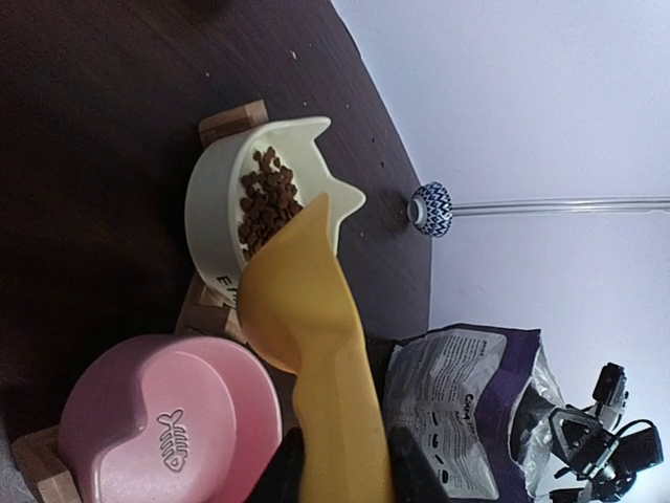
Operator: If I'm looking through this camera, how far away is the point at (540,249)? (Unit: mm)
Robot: 909
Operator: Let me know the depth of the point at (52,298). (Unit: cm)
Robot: 12.5
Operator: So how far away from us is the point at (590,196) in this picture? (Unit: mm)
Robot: 852
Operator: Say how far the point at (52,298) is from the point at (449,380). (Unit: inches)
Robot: 15.6
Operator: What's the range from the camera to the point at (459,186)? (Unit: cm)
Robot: 91.8
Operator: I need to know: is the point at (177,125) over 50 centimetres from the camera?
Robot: no
